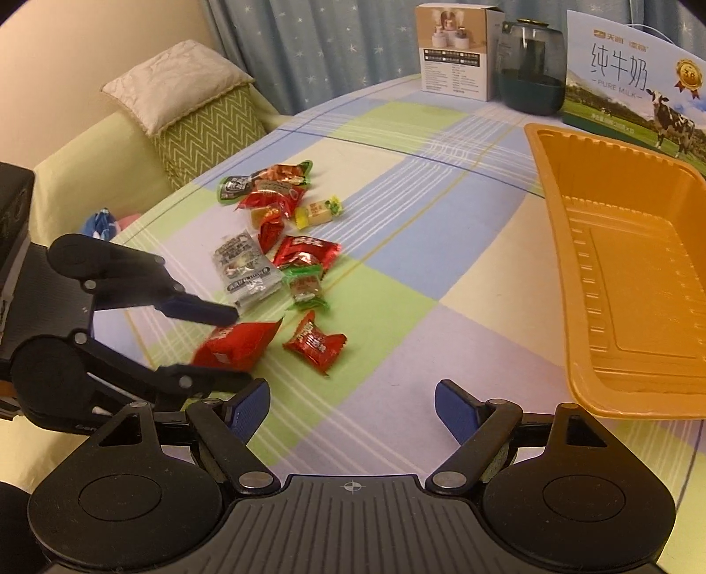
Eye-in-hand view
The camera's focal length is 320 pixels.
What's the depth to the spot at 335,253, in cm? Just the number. 25.8
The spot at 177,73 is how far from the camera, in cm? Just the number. 81.3
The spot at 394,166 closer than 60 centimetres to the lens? yep
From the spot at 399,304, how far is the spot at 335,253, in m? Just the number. 0.069
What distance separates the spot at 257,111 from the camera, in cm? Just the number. 108.9
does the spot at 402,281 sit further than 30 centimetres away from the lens nope
